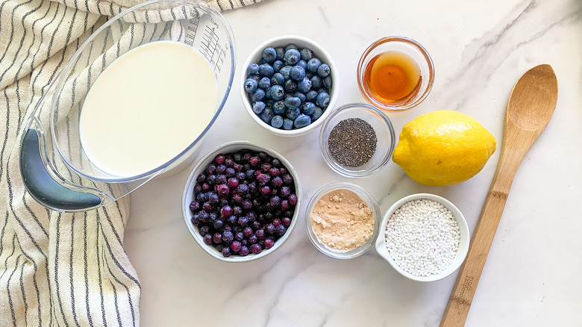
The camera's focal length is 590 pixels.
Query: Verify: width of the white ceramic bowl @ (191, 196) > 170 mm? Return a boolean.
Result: False
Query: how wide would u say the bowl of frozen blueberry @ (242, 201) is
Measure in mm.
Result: 112 mm
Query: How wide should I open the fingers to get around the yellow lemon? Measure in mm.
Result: 67 mm
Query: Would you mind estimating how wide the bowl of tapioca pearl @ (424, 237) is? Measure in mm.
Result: 82 mm
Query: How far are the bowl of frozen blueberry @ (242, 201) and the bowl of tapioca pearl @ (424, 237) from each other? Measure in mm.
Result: 174 mm
